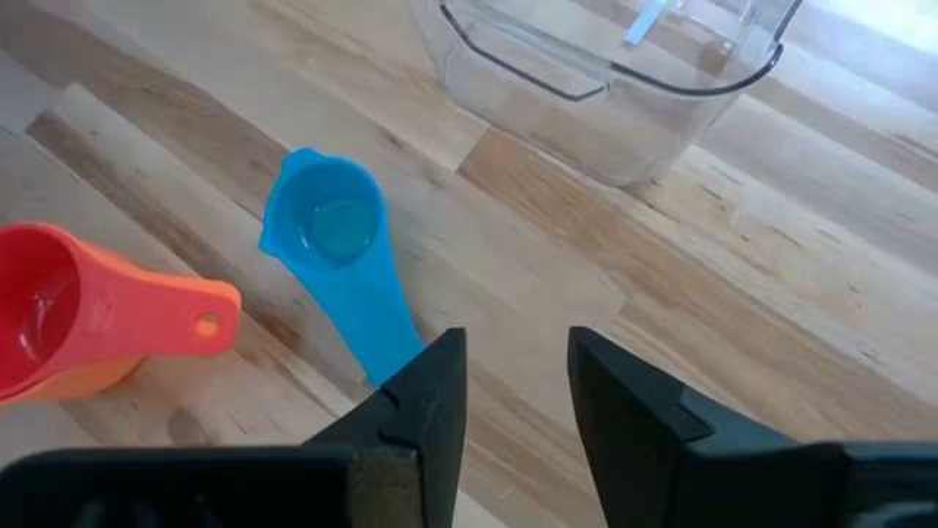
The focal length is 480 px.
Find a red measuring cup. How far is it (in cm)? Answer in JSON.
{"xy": [95, 314], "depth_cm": 20.8}
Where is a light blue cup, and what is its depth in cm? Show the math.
Position in the image: (327, 233)
Endpoints: (281, 171), (419, 337)
Size in pixels = √((419 − 281)² + (337 − 171)²) = 216 px
True size ≈ 11.0 cm
Depth = focal length × true size / size in pixels = 480 × 11.0 / 216 = 24.4 cm
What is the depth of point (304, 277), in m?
0.23
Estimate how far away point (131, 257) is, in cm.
27.5
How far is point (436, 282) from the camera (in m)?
0.26
